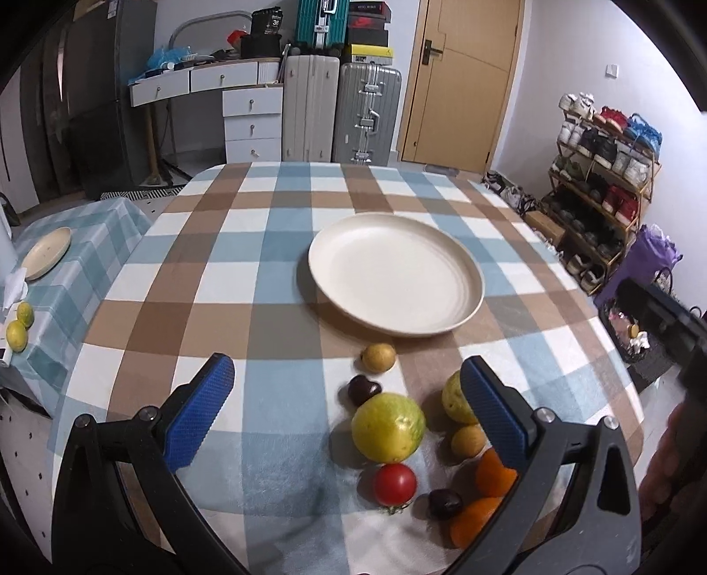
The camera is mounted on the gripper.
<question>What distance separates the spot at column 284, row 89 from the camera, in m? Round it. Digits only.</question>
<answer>1.32</answer>
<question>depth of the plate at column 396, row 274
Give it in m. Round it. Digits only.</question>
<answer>0.32</answer>
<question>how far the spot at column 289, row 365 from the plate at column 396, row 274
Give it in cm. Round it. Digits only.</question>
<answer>17</answer>
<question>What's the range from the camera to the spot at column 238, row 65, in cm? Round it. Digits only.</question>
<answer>115</answer>
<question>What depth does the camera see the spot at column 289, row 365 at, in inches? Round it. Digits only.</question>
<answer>9</answer>
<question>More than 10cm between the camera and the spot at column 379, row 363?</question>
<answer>yes</answer>
